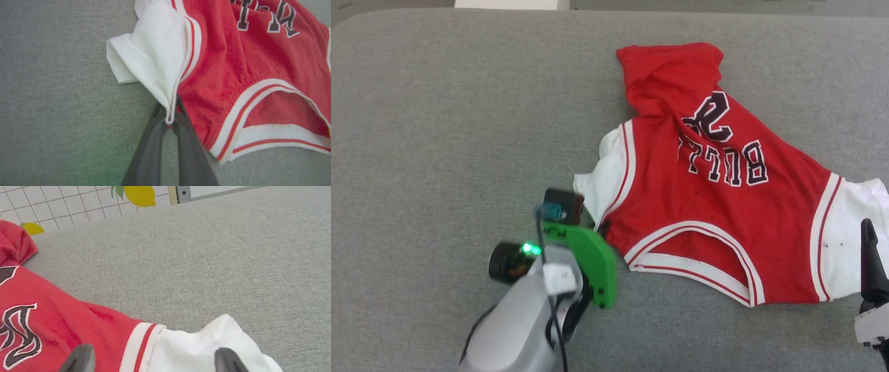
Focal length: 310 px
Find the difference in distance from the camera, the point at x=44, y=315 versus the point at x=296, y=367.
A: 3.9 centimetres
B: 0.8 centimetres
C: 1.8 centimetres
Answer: A: 3.9 centimetres
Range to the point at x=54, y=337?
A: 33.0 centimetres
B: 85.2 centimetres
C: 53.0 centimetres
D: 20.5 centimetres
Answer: D: 20.5 centimetres
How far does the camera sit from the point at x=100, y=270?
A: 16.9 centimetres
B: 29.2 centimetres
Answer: B: 29.2 centimetres
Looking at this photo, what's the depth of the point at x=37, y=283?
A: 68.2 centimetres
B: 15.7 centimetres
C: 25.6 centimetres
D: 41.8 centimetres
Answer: C: 25.6 centimetres
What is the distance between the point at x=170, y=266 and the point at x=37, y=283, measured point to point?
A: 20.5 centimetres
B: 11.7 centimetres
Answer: B: 11.7 centimetres
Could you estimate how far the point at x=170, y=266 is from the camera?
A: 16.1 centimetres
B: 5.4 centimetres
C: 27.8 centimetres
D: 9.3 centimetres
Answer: C: 27.8 centimetres
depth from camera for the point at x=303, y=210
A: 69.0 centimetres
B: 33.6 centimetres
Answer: B: 33.6 centimetres
